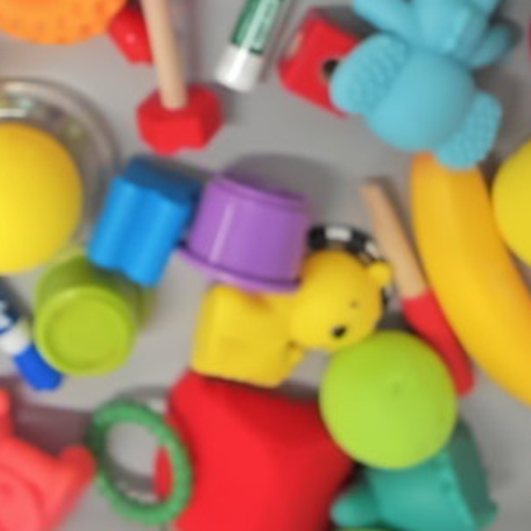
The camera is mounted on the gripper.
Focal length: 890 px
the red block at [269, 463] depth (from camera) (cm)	40
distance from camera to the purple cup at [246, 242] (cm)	37
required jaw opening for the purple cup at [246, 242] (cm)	5
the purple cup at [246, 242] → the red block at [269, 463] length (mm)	109
